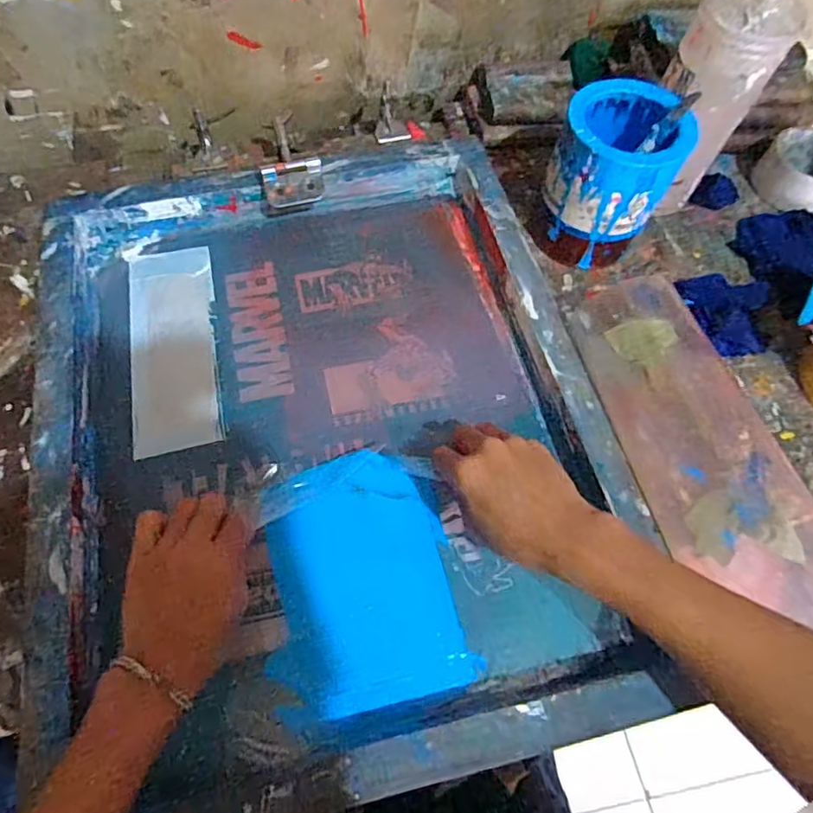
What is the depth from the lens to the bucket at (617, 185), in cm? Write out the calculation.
Edges: (645, 81), (581, 270)
Actual size parallel to the image plane ≈ 19.3 cm
Size in pixels = √((645 − 581)² + (270 − 81)²) = 200 px
Focal length ≈ 590 px
Depth = focal length × actual size / size in pixels = 590 × 19.3 / 200 = 56.9 cm
